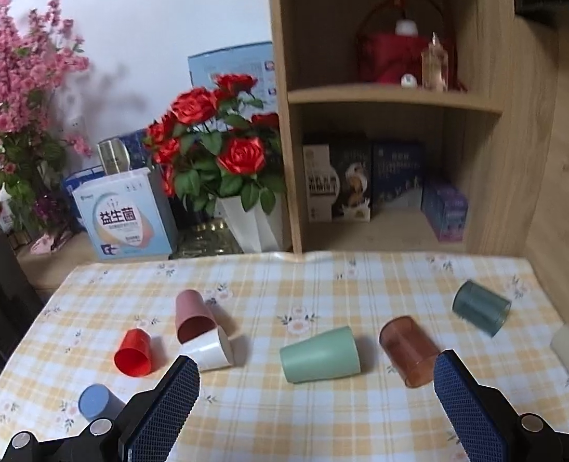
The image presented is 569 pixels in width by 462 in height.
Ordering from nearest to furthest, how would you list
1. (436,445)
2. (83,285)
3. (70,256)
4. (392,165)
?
(436,445)
(83,285)
(392,165)
(70,256)

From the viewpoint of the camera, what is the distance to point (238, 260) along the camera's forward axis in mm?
721

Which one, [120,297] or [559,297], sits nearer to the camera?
[559,297]

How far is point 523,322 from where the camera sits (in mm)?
459

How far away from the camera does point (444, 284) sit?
584 mm

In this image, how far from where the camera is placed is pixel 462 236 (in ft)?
2.411

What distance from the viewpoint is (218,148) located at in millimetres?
527

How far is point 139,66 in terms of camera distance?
868 mm

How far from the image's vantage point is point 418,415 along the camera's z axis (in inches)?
13.94

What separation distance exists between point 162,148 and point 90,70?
0.699 m

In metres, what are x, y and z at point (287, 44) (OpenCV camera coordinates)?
(-0.003, -0.352, 0.529)

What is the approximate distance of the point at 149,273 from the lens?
0.734 m

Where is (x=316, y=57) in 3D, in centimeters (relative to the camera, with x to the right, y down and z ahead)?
(7.5, -47.8, 78.7)

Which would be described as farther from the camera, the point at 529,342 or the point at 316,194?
the point at 316,194

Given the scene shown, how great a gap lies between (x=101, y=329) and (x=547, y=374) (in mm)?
850

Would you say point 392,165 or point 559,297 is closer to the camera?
point 559,297

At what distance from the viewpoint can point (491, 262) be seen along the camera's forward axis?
0.610 metres

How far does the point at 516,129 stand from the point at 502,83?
96 millimetres

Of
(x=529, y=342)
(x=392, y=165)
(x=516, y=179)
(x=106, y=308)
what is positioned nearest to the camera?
(x=529, y=342)

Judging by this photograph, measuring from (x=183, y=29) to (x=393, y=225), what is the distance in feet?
2.812

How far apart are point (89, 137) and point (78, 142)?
0.418ft

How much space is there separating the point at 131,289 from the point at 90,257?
0.364m

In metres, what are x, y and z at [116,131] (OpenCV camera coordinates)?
(-0.595, -0.368, 0.988)
